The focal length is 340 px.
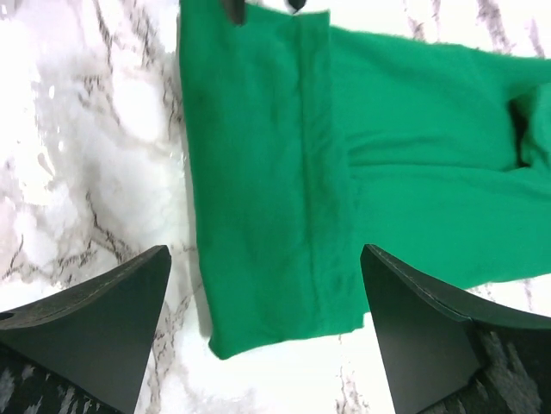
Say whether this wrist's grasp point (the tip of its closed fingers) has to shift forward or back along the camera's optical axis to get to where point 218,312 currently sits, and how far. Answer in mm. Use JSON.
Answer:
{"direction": "forward", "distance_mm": 37}

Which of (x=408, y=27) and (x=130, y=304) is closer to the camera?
(x=130, y=304)

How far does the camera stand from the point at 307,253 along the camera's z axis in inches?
7.84

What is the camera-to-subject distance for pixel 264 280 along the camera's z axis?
19.5 cm

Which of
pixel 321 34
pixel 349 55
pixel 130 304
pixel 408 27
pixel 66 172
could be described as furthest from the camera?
pixel 408 27

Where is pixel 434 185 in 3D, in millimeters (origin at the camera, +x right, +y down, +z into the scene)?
(117, -17, 252)

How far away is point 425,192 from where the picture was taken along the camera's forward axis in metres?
0.25

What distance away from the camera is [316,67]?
202 mm

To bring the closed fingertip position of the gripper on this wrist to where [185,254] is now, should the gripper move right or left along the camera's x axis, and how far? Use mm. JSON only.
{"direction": "left", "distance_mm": 47}

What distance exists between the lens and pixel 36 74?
170 millimetres

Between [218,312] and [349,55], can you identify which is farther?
[349,55]

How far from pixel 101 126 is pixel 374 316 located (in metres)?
0.17

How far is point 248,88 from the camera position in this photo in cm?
19.5

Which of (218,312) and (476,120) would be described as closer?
(218,312)

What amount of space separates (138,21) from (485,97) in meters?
0.27

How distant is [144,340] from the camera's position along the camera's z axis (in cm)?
12.1

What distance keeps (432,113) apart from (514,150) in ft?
0.31

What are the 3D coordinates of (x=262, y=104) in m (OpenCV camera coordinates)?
(-0.009, -0.060, 0.196)

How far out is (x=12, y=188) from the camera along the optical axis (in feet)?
0.54

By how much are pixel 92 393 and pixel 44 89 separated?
6.08 inches

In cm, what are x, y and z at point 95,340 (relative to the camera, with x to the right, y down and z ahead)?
(-4.9, 3.5, 9.0)

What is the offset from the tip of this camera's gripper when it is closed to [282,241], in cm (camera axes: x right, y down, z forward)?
(0.9, -0.1, 4.7)

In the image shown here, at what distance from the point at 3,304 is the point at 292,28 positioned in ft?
0.71

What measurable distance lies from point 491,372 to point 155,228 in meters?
0.17

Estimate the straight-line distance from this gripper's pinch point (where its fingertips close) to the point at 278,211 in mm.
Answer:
50

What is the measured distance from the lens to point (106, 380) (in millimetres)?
96

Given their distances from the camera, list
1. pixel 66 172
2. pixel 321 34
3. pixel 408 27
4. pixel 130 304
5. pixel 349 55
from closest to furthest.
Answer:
pixel 130 304 → pixel 66 172 → pixel 321 34 → pixel 349 55 → pixel 408 27
